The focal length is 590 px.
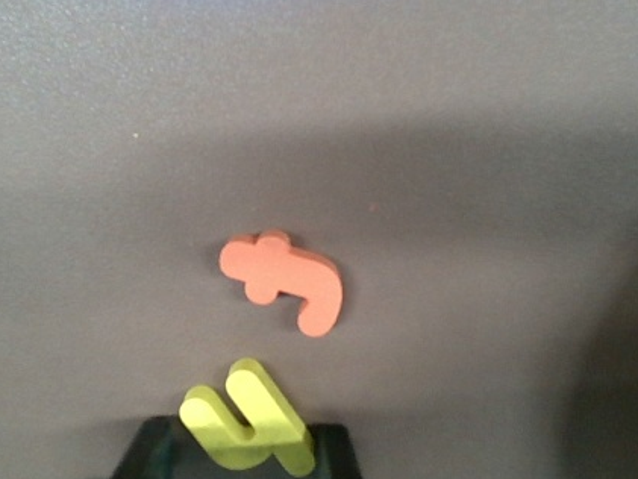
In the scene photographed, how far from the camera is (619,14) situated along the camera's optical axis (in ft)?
0.428

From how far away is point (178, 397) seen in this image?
15.1 cm

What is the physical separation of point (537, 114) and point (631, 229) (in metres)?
0.036

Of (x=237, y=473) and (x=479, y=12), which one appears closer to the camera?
(x=479, y=12)

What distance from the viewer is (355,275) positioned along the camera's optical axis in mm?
144

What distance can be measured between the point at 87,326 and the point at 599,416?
13.2 centimetres

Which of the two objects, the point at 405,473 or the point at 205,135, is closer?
the point at 205,135

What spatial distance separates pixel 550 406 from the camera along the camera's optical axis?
15.1 cm

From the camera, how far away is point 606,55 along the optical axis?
0.435 ft

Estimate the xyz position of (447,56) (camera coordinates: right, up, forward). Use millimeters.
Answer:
(28, 41, 132)

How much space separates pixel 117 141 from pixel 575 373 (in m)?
0.126

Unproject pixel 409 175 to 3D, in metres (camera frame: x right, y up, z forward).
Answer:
(0.021, 0.015, 0.138)

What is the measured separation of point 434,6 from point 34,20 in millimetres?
90

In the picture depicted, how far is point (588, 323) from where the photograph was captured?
0.146 meters

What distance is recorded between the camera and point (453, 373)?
15.0cm

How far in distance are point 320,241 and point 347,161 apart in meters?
0.020

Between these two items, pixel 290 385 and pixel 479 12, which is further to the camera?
pixel 290 385

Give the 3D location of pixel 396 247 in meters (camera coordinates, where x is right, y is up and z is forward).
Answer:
(0.018, -0.002, 0.142)

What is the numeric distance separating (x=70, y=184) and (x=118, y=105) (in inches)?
0.89

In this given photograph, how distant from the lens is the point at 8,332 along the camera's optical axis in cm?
14.6

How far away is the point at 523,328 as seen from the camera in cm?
14.7
